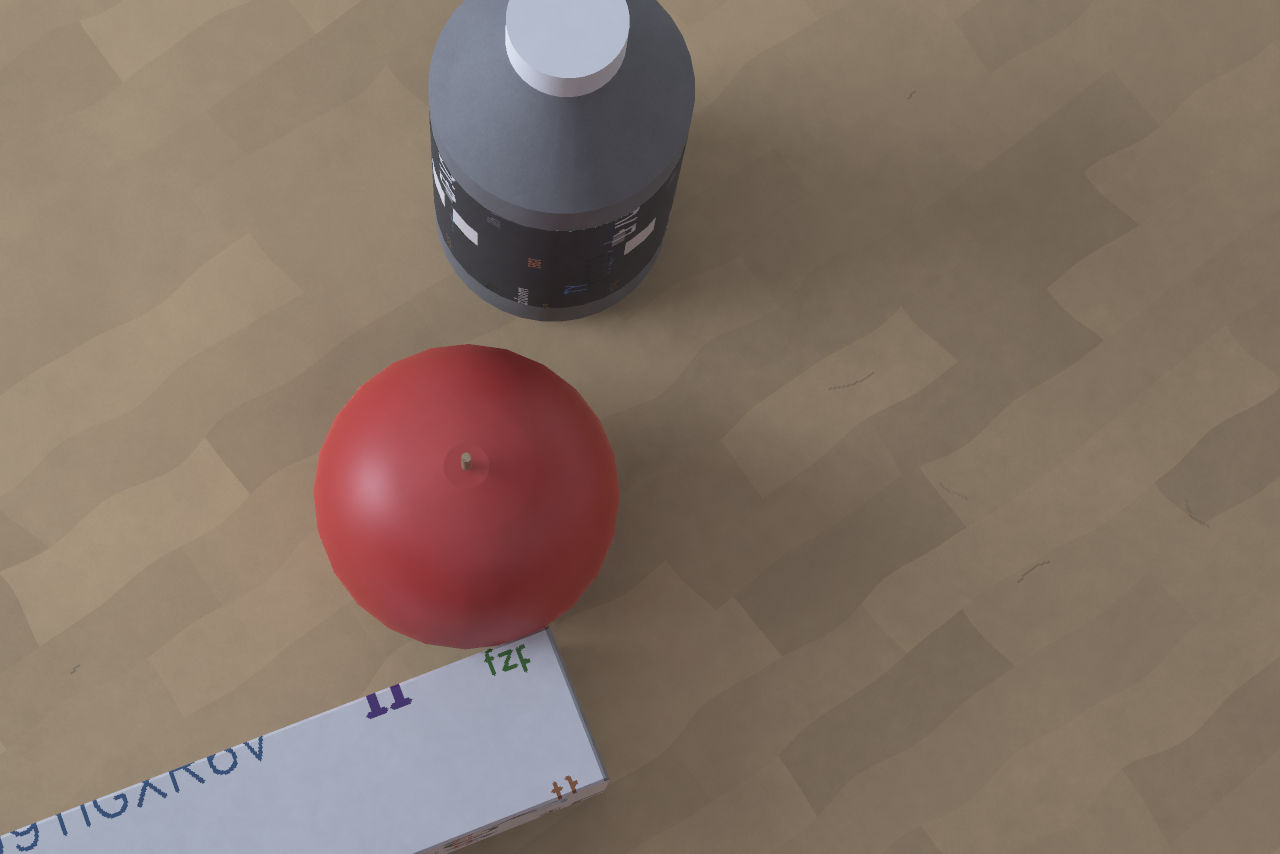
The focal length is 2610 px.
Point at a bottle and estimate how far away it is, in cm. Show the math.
Location: (557, 148)
Endpoints: (432, 161), (682, 161)
Apparent size = 682 - 432 = 250 px
Real size ≈ 6.6 cm
Distance = focal length × real size / apparent size = 2610 × 6.6 / 250 = 68.9 cm
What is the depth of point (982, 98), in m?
0.793
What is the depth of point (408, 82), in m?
0.783
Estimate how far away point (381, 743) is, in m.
0.700
